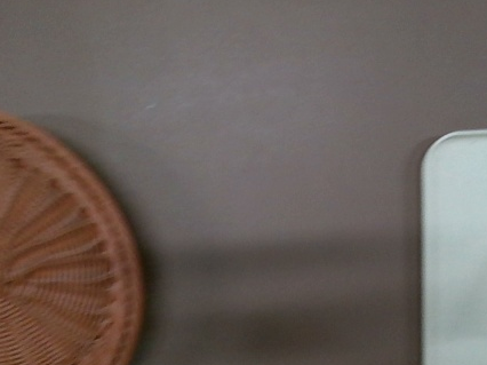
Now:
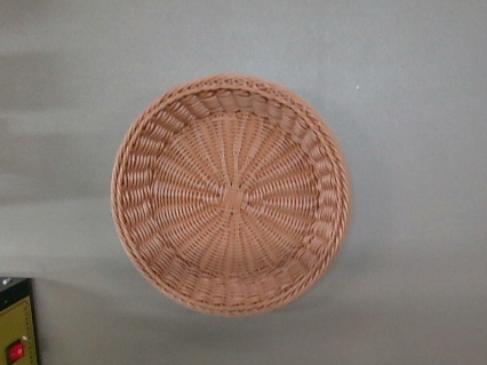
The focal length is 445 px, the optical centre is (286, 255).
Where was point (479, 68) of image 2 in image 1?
[323, 68]
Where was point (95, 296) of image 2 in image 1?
out of view
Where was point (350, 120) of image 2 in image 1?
[146, 154]
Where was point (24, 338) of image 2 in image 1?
out of view
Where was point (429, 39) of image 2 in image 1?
[245, 31]
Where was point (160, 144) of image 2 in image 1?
out of view
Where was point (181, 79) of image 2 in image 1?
out of view
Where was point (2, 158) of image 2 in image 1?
out of view
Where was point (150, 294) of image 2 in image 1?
out of view
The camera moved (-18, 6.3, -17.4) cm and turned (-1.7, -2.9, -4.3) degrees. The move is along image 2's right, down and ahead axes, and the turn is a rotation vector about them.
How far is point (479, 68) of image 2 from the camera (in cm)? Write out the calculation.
In image 1: (323, 68)
Lens distortion: small
With the camera's turn undone = (323, 68) rotated by (1.7, 2.9, 4.3) degrees = (361, 55)
Shift in x = 361 - 479 = -118 px
Pixels from centre = 361 - 286 = 75 px
Depth = (focal length * move right - pixels from centre * move ahead) / shift = (445 * (-18) - 75 * (-17.4)) / (-118) = (-8010 - (-1305)) / (-118) = -6705 / (-118) = 56.8 cm
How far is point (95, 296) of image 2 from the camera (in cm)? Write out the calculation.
In image 1: out of view, so can't triangulate
Depth by eye ≈ 62.6 cm
